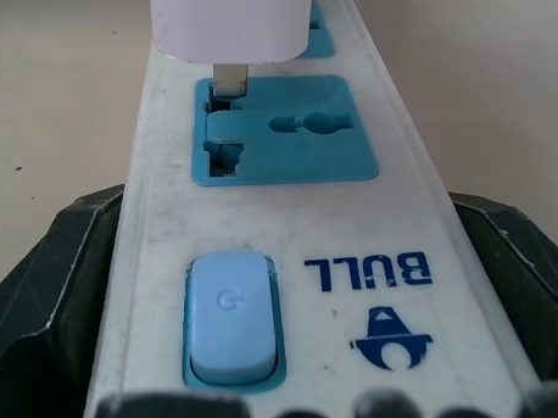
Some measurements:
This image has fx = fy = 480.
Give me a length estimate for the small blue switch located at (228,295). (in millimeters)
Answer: Around 18 mm, longest side.
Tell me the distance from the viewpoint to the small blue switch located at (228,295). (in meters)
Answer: 0.07 m.
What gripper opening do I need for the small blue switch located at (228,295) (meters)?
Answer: It's about 0.01 m across.
